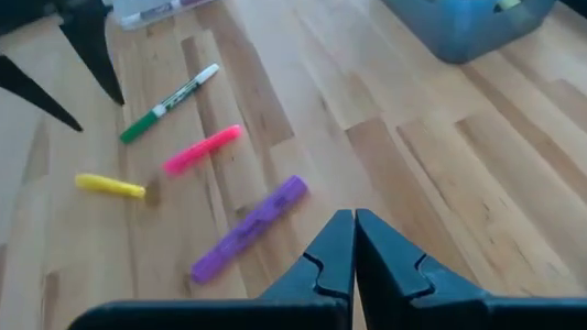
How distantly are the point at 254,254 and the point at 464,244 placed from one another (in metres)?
0.167

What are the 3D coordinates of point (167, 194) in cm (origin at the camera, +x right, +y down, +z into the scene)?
(-12.2, 2.8, 36.1)

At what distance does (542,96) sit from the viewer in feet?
1.007

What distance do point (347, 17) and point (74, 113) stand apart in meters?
0.358

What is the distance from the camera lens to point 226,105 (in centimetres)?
40.5

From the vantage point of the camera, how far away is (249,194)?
33.6 cm

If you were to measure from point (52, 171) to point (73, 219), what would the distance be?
0.082 meters

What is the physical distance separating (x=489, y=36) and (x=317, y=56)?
7.03 inches

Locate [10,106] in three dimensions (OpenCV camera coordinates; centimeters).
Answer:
(-37.8, -7.9, 50.8)

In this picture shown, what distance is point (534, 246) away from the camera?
0.247 meters

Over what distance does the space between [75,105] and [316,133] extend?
1.069 feet

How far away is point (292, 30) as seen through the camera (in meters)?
0.444

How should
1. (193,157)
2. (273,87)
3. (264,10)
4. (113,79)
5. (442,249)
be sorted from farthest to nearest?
(264,10), (273,87), (193,157), (113,79), (442,249)

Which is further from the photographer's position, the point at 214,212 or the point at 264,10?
the point at 264,10

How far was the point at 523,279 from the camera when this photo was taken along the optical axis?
0.783ft

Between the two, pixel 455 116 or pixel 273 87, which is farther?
pixel 273 87

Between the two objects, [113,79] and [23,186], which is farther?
[23,186]

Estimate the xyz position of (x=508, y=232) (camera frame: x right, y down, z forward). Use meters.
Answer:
(0.162, 0.051, 0.257)

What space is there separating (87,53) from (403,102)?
0.271m

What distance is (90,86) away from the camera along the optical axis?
1.595 ft

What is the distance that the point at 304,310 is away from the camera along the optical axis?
35 mm

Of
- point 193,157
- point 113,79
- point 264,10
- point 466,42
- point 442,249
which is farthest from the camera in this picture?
point 264,10

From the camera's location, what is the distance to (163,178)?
373 mm
